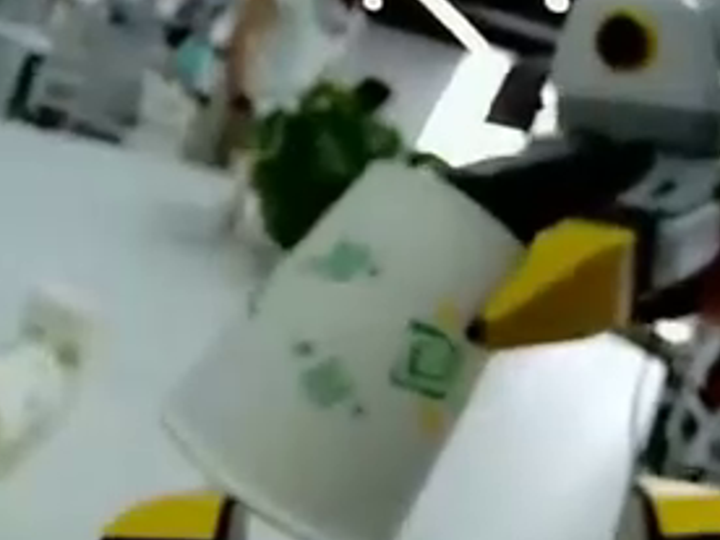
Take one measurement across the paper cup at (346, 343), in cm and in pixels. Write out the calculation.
Real size ~ 5.5 cm
Opposite edges: (267, 284), (452, 423)
Apparent size = sqrt((452 - 267)**2 + (423 - 284)**2) = 231 px
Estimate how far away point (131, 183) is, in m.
0.92
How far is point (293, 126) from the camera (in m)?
0.79
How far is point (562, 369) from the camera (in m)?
1.12
